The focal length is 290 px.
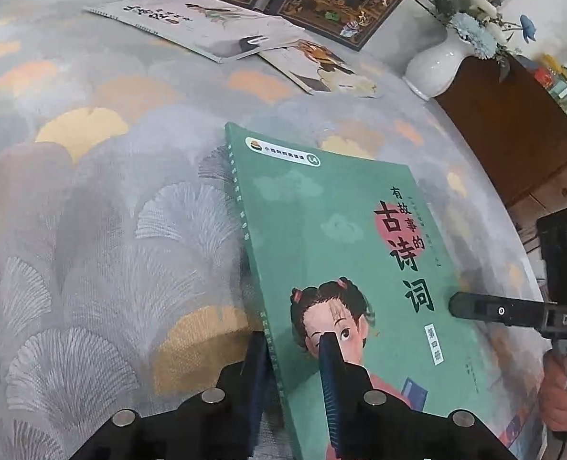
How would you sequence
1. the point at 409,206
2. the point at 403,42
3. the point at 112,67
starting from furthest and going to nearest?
the point at 403,42
the point at 409,206
the point at 112,67

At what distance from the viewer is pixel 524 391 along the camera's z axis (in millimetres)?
197

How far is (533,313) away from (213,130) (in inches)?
9.46

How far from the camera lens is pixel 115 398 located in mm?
81

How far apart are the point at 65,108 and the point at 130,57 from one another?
80 mm

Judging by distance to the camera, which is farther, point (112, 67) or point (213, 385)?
point (112, 67)

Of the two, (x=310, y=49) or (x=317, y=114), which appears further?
(x=310, y=49)

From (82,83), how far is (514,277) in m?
0.498

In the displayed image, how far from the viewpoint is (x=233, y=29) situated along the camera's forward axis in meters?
0.266

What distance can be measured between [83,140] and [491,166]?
66.9 cm

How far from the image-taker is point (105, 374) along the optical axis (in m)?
0.084

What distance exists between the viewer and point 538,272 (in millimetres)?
1181

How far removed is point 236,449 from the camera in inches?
2.27

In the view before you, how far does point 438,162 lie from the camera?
32.7 centimetres

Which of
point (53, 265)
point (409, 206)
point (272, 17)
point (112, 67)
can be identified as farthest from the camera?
point (272, 17)

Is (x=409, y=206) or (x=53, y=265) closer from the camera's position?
(x=53, y=265)

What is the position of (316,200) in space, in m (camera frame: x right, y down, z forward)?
(0.019, -0.017, 0.173)

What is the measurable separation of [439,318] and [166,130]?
0.211 m

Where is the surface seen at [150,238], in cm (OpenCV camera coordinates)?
(-5.9, 0.2, 12.1)

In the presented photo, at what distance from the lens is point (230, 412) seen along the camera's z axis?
6.9 centimetres

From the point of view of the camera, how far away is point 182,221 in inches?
5.21

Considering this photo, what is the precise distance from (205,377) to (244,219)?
7.6cm

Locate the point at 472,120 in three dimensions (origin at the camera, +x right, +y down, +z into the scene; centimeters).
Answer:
(41.9, -26.1, 53.3)
